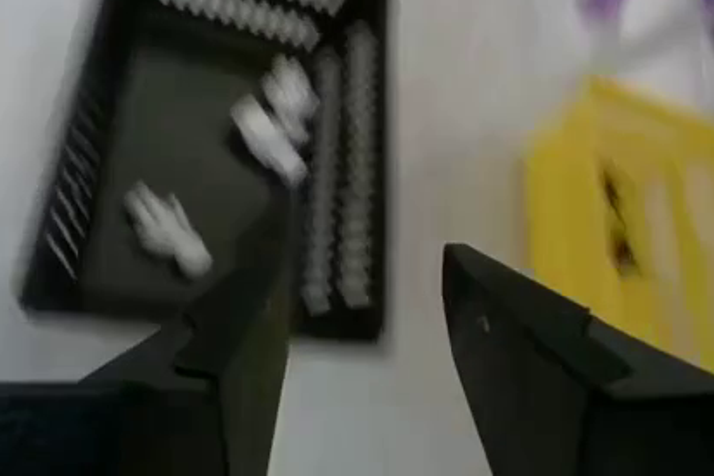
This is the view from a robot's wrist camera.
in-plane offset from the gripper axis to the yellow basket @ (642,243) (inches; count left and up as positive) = -7.0, -3.7
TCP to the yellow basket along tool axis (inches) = 7.6
